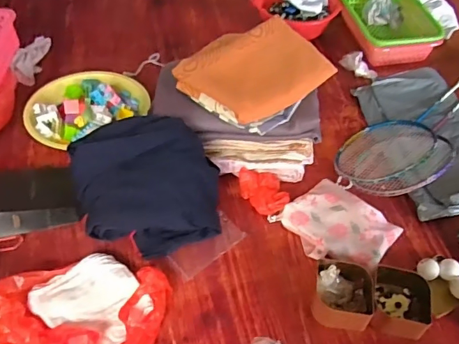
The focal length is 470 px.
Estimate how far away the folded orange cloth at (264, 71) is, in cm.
92.9
